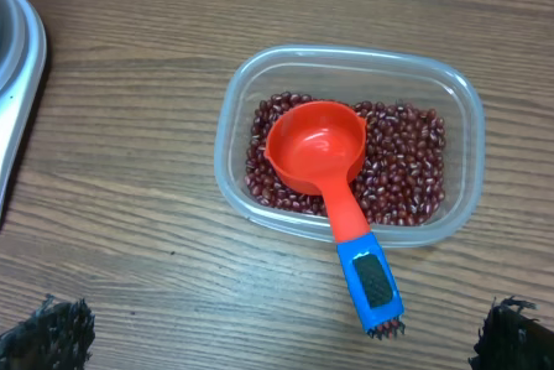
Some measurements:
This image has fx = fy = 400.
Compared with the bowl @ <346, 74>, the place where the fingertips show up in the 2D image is lower.
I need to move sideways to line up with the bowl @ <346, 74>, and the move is 1.4 inches right.
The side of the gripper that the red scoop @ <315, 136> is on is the right.
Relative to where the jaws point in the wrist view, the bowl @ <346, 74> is 0.9 inches up.
